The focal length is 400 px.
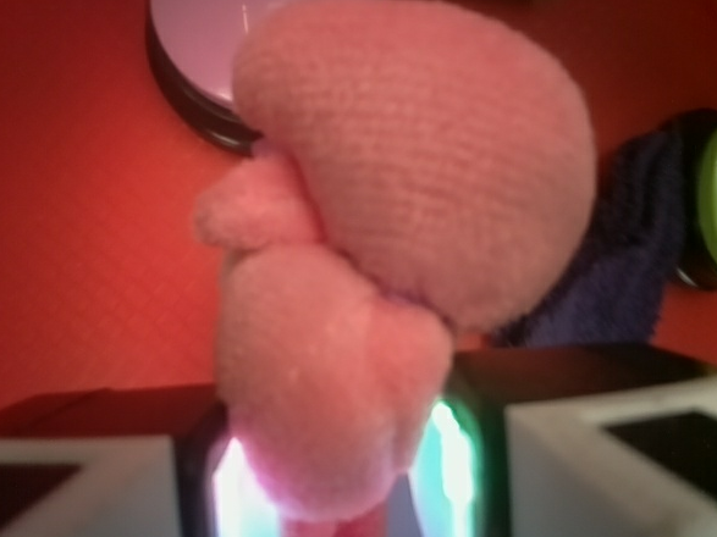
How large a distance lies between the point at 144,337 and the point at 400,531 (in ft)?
0.405

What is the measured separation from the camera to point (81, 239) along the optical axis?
14.3cm

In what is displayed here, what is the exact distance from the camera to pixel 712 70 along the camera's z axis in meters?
0.190

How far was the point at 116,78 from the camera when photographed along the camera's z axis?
0.460 feet

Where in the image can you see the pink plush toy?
(385, 249)

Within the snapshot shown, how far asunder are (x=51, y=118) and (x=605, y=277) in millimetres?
218

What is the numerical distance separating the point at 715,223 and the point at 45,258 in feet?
0.859

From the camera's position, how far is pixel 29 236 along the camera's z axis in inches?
5.46

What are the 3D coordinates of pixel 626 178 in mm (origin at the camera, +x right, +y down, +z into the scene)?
(105, -35, 155)

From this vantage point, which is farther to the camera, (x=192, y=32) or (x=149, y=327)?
(x=149, y=327)

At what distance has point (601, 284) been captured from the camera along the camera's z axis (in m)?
0.157

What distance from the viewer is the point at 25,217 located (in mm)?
138

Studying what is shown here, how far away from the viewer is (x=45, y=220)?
139 millimetres

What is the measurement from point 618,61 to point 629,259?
0.314 ft

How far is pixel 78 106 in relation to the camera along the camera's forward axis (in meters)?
0.138

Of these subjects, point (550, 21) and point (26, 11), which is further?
point (550, 21)

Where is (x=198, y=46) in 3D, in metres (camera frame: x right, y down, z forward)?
(-0.049, -0.069, 0.119)
